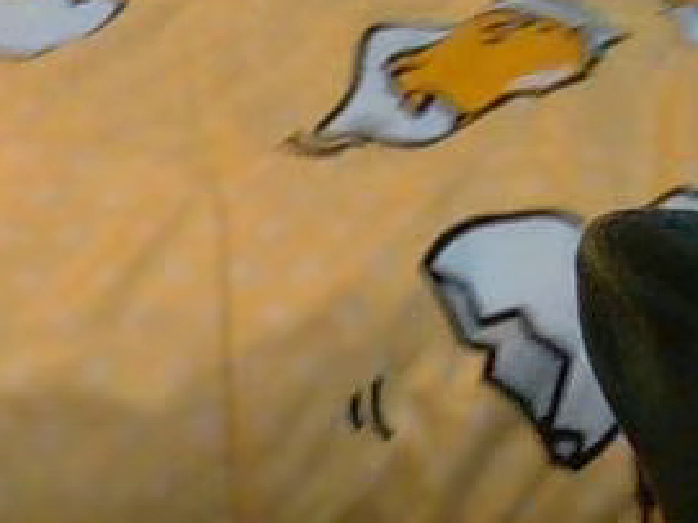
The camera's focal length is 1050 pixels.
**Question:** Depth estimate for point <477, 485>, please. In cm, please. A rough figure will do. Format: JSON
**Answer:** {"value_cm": 42}

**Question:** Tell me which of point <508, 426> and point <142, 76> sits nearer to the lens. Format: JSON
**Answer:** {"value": "point <508, 426>"}

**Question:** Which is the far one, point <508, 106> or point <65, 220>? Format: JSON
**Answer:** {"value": "point <508, 106>"}

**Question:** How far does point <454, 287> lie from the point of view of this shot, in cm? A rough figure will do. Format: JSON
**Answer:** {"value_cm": 44}

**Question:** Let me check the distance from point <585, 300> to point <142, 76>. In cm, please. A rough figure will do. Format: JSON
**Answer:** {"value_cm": 44}

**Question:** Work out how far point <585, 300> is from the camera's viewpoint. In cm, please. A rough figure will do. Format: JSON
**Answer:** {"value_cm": 11}

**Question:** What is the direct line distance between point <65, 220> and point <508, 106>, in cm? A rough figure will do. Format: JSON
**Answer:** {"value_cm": 25}

